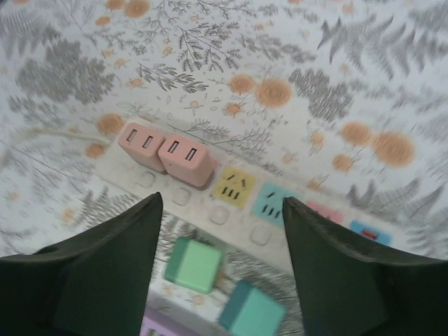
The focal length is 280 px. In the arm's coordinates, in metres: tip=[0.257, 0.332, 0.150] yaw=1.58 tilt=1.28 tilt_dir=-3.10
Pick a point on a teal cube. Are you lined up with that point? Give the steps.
Teal cube: pixel (251, 311)
Where the gripper would land, going straight down: (237, 235)
Gap right in the picture: about 0.011 m
Gap up in the picture: about -0.061 m
Picture right, in the arm's axes = (cos(yaw), sin(yaw)) = (cos(1.58), sin(1.58)) = (-0.009, 1.000)
Picture up, in the arm's axes = (-sin(yaw), cos(yaw)) = (-1.000, -0.009)
Move = gap right * picture right + gap up * picture up = 0.011 * (-0.009, 1.000) + (-0.061) * (-1.000, -0.009) = (0.061, 0.012) m
New position = tip + move = (0.257, 0.332) + (0.061, 0.012) = (0.318, 0.344) m
Distance to move = sqrt(0.061^2 + 0.012^2) = 0.062 m
Lined up (within 0.02 m)? 0.062 >= 0.02, so no
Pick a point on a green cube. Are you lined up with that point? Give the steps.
Green cube: pixel (192, 265)
Where the gripper would land, going straight down: (237, 235)
Gap right in the picture: about -0.040 m
Gap up in the picture: about -0.025 m
Picture right, in the arm's axes = (cos(yaw), sin(yaw)) = (cos(1.58), sin(1.58)) = (-0.009, 1.000)
Picture up, in the arm's axes = (-sin(yaw), cos(yaw)) = (-1.000, -0.009)
Move = gap right * picture right + gap up * picture up = -0.040 * (-0.009, 1.000) + (-0.025) * (-1.000, -0.009) = (0.025, -0.040) m
New position = tip + move = (0.257, 0.332) + (0.025, -0.040) = (0.282, 0.292) m
Distance to move = sqrt(0.025^2 + (-0.040)^2) = 0.047 m
Lined up (within 0.02 m)? 0.047 >= 0.02, so no
